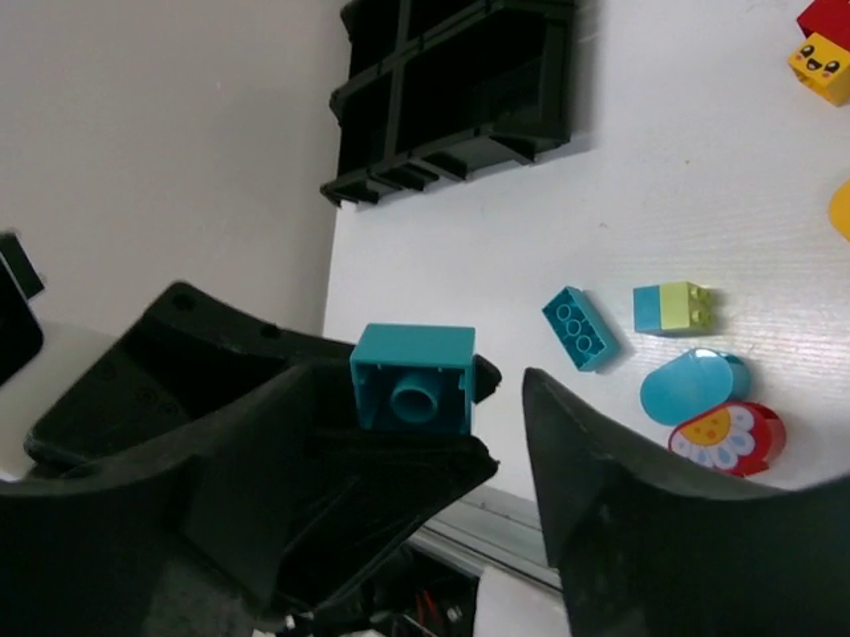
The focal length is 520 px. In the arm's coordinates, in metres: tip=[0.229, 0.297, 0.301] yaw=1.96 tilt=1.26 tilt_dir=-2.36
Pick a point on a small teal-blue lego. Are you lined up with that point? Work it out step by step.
Small teal-blue lego: at (412, 370)
Spot straight below the gripper: (416, 381)
Error right in the picture ≈ 0.005 m
Error up in the picture ≈ 0.002 m
Picture right, in the arm's axes = (cos(yaw), sin(yaw)) = (cos(1.96), sin(1.96)) = (-0.379, 0.925)
Picture up, in the arm's axes = (-sin(yaw), cos(yaw)) = (-0.925, -0.379)
Move = error right * picture right + error up * picture up = 0.005 * (-0.379, 0.925) + 0.002 * (-0.925, -0.379) = (-0.004, 0.004) m
Goal = tip + move = (0.229, 0.297) + (-0.004, 0.004) = (0.225, 0.301) m
Distance to move = sqrt((-0.004)^2 + 0.004^2) = 0.006 m
Lined up (within 0.02 m)? 0.006 < 0.02, so yes
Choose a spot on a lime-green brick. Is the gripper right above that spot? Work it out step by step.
Lime-green brick: at (685, 301)
Spot straight below the gripper: (416, 381)
Error right in the picture ≈ -0.034 m (measured parallel to the ground, though from here the point appears right of the landing spot)
Error up in the picture ≈ 0.068 m
Picture right, in the arm's axes = (cos(yaw), sin(yaw)) = (cos(1.96), sin(1.96)) = (-0.379, 0.925)
Picture up, in the arm's axes = (-sin(yaw), cos(yaw)) = (-0.925, -0.379)
Move = error right * picture right + error up * picture up = -0.034 * (-0.379, 0.925) + 0.068 * (-0.925, -0.379) = (-0.050, -0.057) m
Goal = tip + move = (0.229, 0.297) + (-0.050, -0.057) = (0.179, 0.240) m
Distance to move = sqrt((-0.050)^2 + (-0.057)^2) = 0.076 m
Lined up (within 0.02 m)? 0.076 >= 0.02, so no
